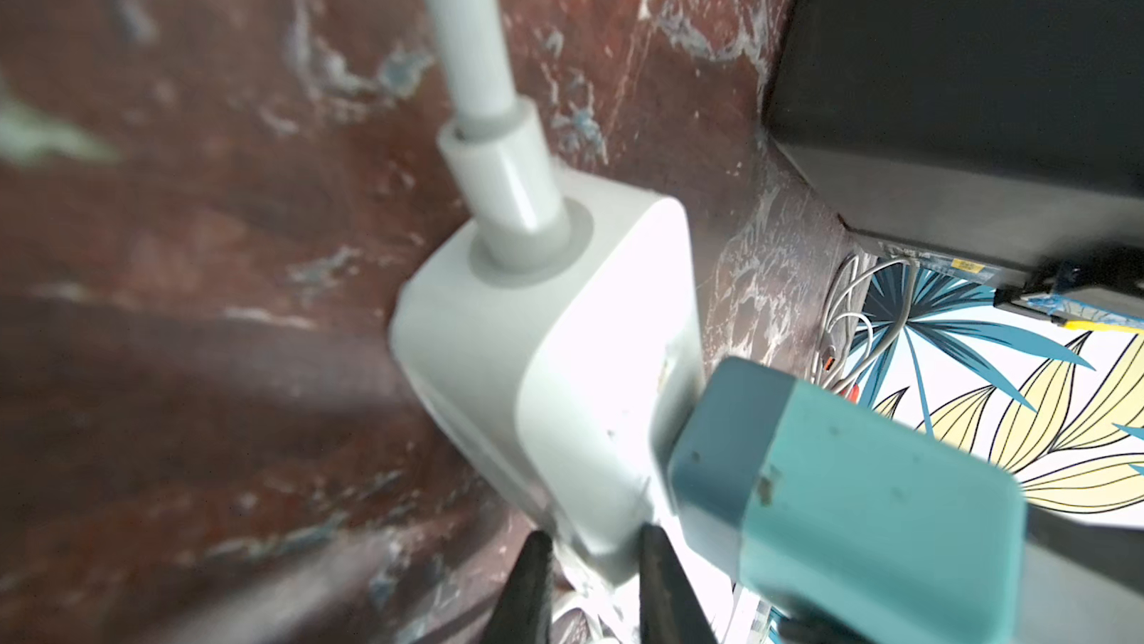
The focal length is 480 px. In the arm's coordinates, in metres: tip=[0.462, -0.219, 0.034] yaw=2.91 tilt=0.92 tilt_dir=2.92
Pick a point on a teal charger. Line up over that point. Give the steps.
Teal charger: pixel (849, 514)
Where the gripper would land: (592, 545)
Error right in the image ≈ 0.010 m
Error up in the image ≈ 0.028 m
Image right, in the arm's axes = (cos(yaw), sin(yaw)) = (cos(2.91), sin(2.91)) = (-0.973, 0.230)
Image up, in the arm's axes = (-sin(yaw), cos(yaw)) = (-0.230, -0.973)
Move = error right * image right + error up * image up = 0.010 * (-0.973, 0.230) + 0.028 * (-0.230, -0.973) = (-0.016, -0.025) m
New position = tip + move = (0.462, -0.219) + (-0.016, -0.025) = (0.446, -0.244) m
Distance to move = sqrt((-0.016)^2 + (-0.025)^2) = 0.030 m
Lined up to begin with (within 0.02 m)? 0.030 >= 0.02, so no
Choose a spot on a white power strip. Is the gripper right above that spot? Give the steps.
White power strip: pixel (561, 366)
Where the gripper would land: (592, 545)
Error right in the image ≈ -0.014 m
Error up in the image ≈ 0.052 m
Image right, in the arm's axes = (cos(yaw), sin(yaw)) = (cos(2.91), sin(2.91)) = (-0.973, 0.230)
Image up, in the arm's axes = (-sin(yaw), cos(yaw)) = (-0.230, -0.973)
Move = error right * image right + error up * image up = -0.014 * (-0.973, 0.230) + 0.052 * (-0.230, -0.973) = (0.002, -0.054) m
New position = tip + move = (0.462, -0.219) + (0.002, -0.054) = (0.464, -0.273) m
Distance to move = sqrt(0.002^2 + (-0.054)^2) = 0.054 m
Lined up (within 0.02 m)? 0.054 >= 0.02, so no
